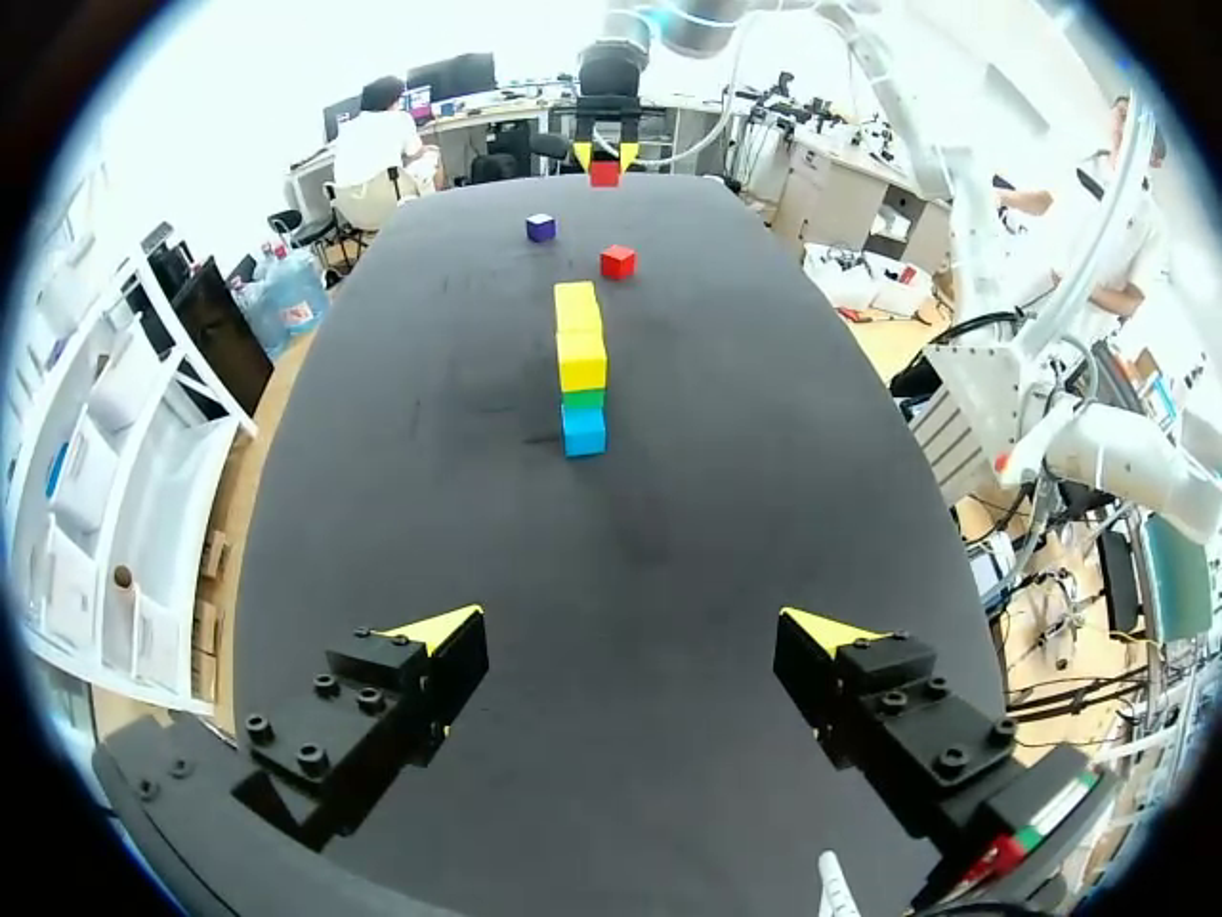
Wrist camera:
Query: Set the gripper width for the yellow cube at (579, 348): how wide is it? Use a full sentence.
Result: The yellow cube at (579, 348) is roughly 3.1 cm across.
